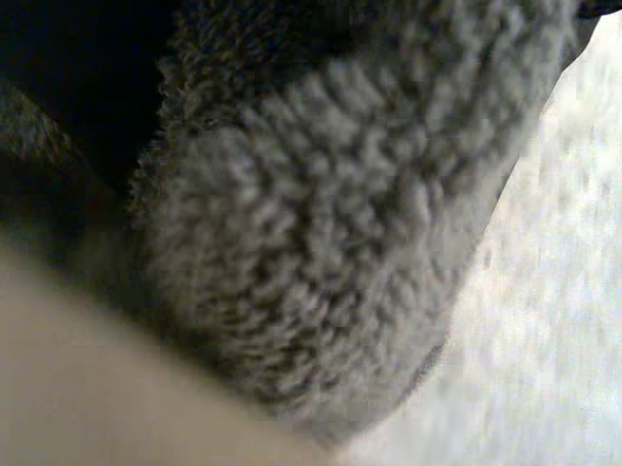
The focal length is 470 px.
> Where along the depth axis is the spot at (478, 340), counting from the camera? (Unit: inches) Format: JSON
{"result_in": 18.6}
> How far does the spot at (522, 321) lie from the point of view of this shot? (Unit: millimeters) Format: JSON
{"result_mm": 477}
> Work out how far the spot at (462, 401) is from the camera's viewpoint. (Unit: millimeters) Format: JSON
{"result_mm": 454}
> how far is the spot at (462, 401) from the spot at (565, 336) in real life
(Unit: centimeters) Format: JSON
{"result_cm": 12.9}
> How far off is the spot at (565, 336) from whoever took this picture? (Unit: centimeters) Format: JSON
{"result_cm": 47.3}
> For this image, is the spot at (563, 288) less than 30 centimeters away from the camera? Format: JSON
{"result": false}
